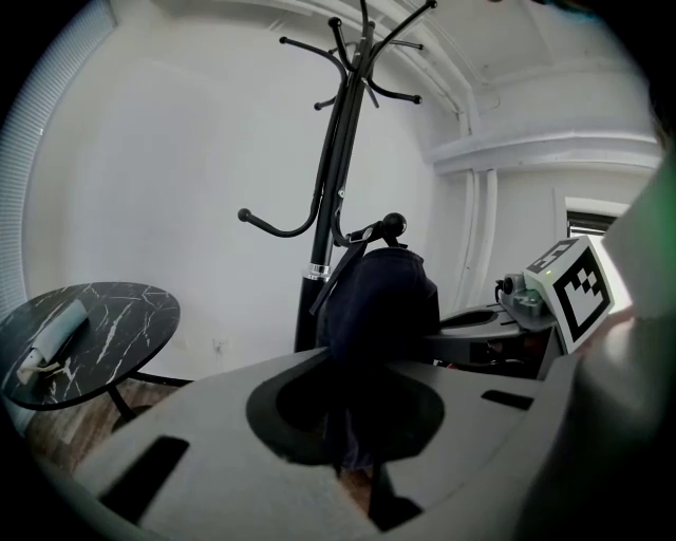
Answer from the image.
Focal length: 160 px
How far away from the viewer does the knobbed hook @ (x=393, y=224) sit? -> 131 millimeters
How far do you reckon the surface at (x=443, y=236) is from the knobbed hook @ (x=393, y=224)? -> 1576 millimeters
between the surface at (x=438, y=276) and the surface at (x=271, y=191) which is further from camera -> the surface at (x=438, y=276)
